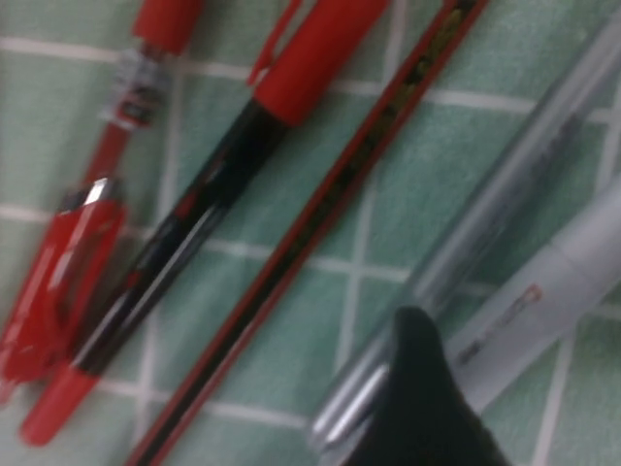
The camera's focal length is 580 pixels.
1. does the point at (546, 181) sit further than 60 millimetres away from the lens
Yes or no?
yes
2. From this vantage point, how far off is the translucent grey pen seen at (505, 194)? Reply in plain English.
Looking through the camera, the translucent grey pen seen at (505, 194) is about 132 millimetres away.
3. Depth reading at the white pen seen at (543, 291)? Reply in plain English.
From where the picture was taken, the white pen seen at (543, 291) is about 128 millimetres away.
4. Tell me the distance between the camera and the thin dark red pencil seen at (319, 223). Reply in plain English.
The thin dark red pencil seen at (319, 223) lies at roughly 140 millimetres from the camera.
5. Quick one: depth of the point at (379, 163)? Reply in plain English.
The distance between the lens and the point at (379, 163) is 141 millimetres.
